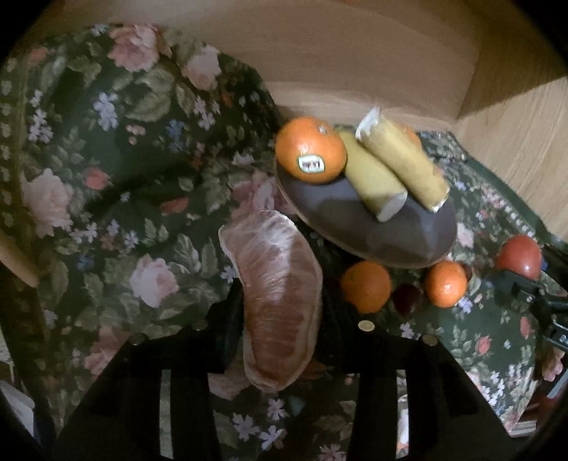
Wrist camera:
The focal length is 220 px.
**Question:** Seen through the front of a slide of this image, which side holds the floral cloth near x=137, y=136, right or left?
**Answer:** Left.

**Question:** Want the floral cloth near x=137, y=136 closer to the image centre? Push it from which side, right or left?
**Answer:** Left.

